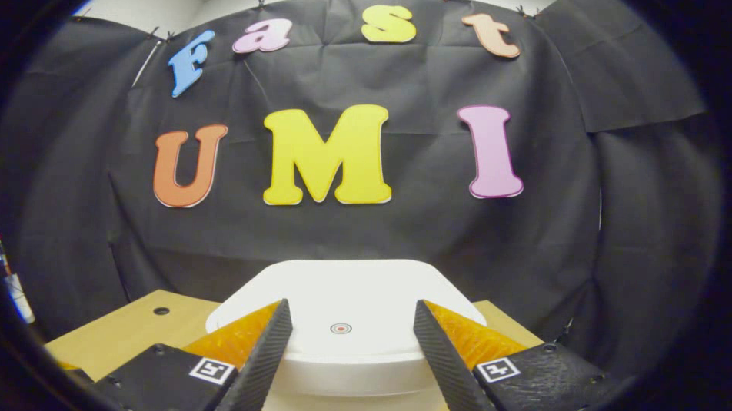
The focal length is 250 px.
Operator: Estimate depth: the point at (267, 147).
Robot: 0.638 m
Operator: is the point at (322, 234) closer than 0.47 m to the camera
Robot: No
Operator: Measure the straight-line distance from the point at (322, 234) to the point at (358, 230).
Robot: 0.097 m
